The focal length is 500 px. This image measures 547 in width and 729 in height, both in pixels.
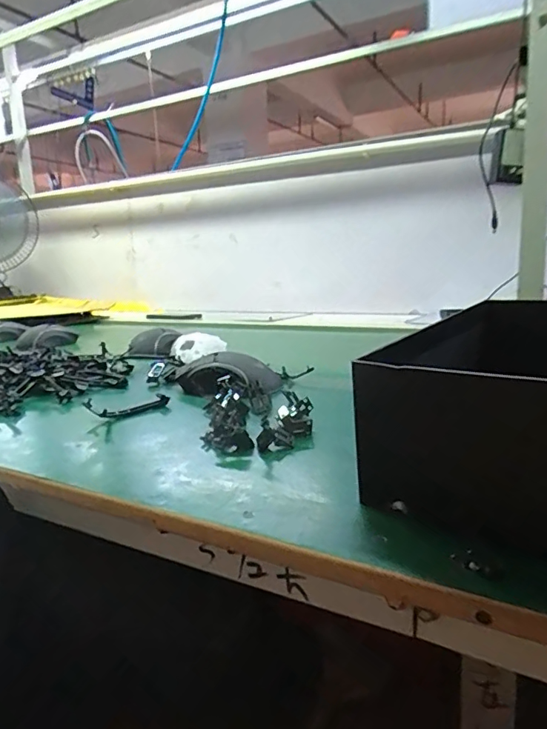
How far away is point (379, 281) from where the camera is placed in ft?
3.992

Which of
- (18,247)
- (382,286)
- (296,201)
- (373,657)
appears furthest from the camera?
(18,247)

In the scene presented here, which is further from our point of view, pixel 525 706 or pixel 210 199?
pixel 210 199

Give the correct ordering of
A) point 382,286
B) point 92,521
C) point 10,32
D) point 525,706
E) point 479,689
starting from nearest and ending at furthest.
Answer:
1. point 92,521
2. point 479,689
3. point 525,706
4. point 382,286
5. point 10,32

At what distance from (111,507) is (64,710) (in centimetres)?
66.2

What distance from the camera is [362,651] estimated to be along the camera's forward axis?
1000mm

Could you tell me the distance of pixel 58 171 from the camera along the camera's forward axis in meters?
2.472

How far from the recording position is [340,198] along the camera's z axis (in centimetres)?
128.7

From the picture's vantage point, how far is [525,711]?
0.580 metres

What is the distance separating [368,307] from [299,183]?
402 millimetres

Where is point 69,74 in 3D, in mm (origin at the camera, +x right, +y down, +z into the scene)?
(-884, -1257, 2163)

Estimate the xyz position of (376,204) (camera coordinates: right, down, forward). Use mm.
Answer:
(252, -391, 1216)

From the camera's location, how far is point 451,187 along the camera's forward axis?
3.235ft

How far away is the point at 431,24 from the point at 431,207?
497 mm

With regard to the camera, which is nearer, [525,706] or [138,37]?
[525,706]

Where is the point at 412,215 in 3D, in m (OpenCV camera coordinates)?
(0.312, -0.333, 1.120)

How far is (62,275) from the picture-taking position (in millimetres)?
1681

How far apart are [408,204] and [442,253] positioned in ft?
0.564

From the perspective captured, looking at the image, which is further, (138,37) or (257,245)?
(138,37)

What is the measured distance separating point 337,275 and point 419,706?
0.949 m

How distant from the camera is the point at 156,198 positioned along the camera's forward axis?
4.822 ft

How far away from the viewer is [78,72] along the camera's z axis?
84.82 inches

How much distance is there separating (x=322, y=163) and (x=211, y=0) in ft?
2.269
